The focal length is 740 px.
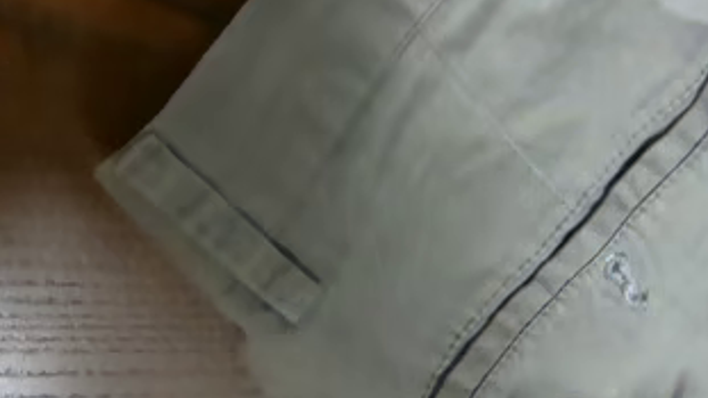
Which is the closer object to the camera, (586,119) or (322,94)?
(322,94)

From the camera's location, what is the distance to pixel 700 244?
241mm

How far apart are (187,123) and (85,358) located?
0.059m

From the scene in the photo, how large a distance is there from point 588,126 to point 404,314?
2.97 inches

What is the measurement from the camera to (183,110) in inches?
6.54

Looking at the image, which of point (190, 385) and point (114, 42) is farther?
point (190, 385)

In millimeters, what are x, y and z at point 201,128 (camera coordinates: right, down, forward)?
(-35, -16, 168)

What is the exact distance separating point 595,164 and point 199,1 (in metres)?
0.122

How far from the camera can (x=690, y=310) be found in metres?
0.244

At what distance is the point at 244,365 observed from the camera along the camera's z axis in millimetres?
184

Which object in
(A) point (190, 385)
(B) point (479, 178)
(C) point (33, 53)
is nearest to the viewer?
(C) point (33, 53)

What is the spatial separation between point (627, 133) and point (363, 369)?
0.103 meters

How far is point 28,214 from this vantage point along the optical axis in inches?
6.15

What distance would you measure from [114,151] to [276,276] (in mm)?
50

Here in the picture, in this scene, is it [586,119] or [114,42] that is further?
[586,119]

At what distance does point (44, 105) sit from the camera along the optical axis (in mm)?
154

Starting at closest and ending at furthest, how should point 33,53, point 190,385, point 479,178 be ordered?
point 33,53, point 190,385, point 479,178

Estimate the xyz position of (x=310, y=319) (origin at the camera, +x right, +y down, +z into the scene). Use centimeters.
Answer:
(-1.1, 3.1, 18.9)

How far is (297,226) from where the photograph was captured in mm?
183

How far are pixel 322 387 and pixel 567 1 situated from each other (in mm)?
123

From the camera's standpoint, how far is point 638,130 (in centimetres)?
22.2

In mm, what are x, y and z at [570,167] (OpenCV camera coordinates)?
(61, -9, 214)

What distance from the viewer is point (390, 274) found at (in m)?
0.196
